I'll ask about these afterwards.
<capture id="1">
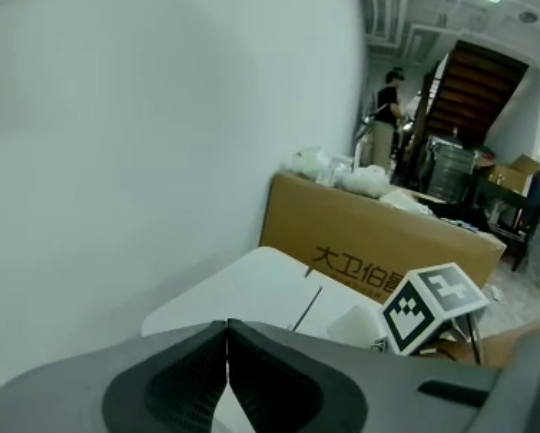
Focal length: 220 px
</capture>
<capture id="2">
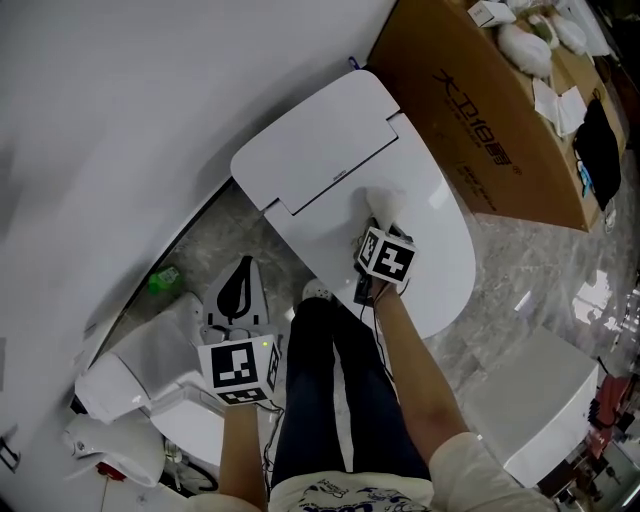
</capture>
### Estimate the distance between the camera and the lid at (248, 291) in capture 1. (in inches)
16.2

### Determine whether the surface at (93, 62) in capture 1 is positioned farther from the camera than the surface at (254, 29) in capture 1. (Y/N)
N

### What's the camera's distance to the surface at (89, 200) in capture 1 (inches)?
9.7

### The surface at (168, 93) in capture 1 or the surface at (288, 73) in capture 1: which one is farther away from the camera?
surface at (288, 73) in capture 1

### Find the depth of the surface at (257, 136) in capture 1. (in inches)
25.0

